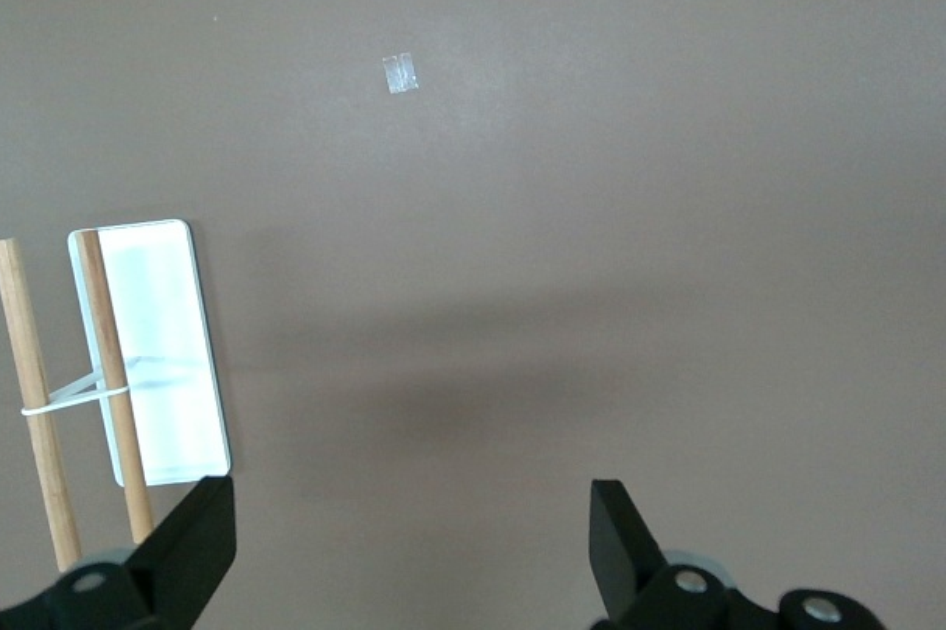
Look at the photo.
**Question:** how much do we shift the wrist sideways to center the fingers on the wooden stick at <7, 257>
[centimetres] Reply in plain English.
**Answer:** For the fingers to line up with the wooden stick at <7, 257>, the hand should shift 28.4 centimeters left.

**Question:** Compute the depth of the wooden stick at <7, 257> in camera coordinates. [centimetres] Reply in plain English.
**Answer:** Measured from the camera, the wooden stick at <7, 257> is 39.4 centimeters away.

**Question:** Does the hand have to go higher or lower in its camera image to point at the wooden stick at <7, 257>? Reply in plain English.
**Answer:** To be aimed dead at the wooden stick at <7, 257>, I should move in my camera view up.

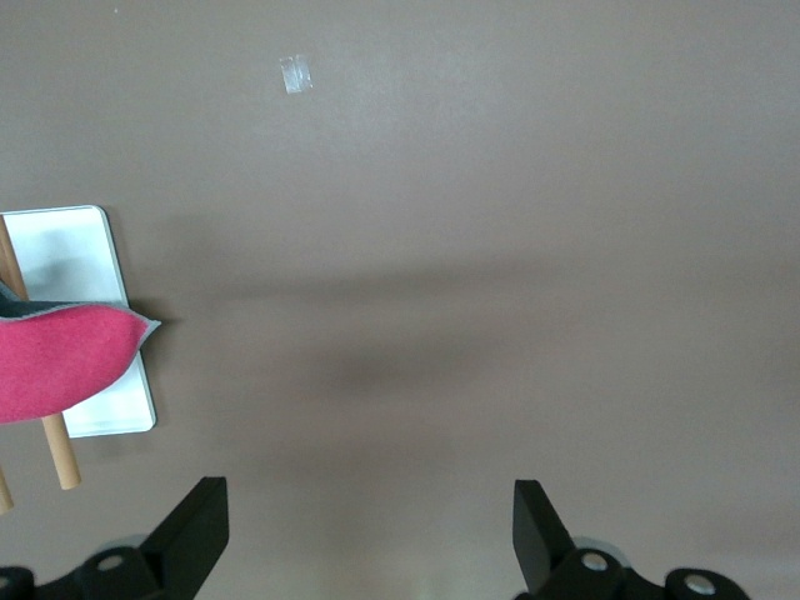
**Question:** how much do we shift the wrist sideways to center the fingers on the wooden stick at <54, 424>
[centimetres] Reply in plain English.
**Answer:** For the fingers to line up with the wooden stick at <54, 424>, the hand should shift 29.0 centimeters left.

**Question:** Compute the depth of the cloth at <65, 350> in camera coordinates. [centimetres] Reply in plain English.
**Answer:** Measured from the camera, the cloth at <65, 350> is 40.5 centimeters away.

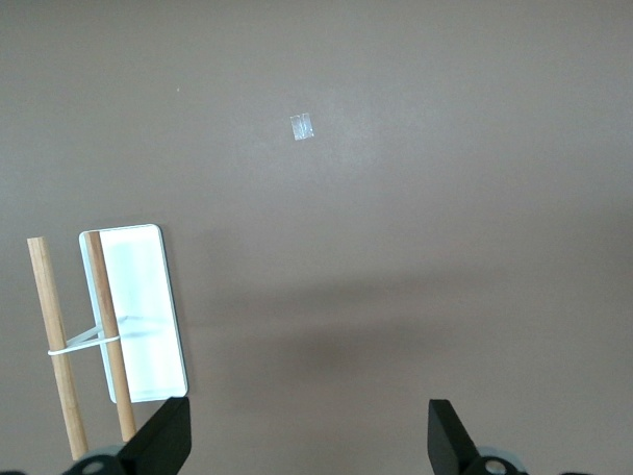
**Question:** how much do we shift the wrist sideways to center the fingers on the wooden stick at <40, 257>
[centimetres] Reply in plain English.
**Answer:** For the fingers to line up with the wooden stick at <40, 257>, the hand should shift 28.4 centimeters left.

**Question:** Compute the depth of the wooden stick at <40, 257> in camera coordinates. [centimetres] Reply in plain English.
**Answer:** Measured from the camera, the wooden stick at <40, 257> is 39.6 centimeters away.

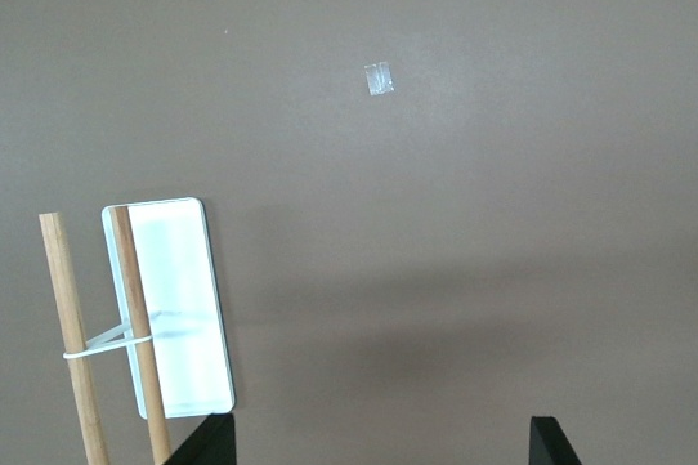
**Question:** how much do we shift the wrist sideways to center the fingers on the wooden stick at <53, 228>
[centimetres] Reply in plain English.
**Answer:** For the fingers to line up with the wooden stick at <53, 228>, the hand should shift 27.9 centimeters left.

**Question:** Compute the depth of the wooden stick at <53, 228> in camera coordinates. [centimetres] Reply in plain English.
**Answer:** Measured from the camera, the wooden stick at <53, 228> is 39.4 centimeters away.

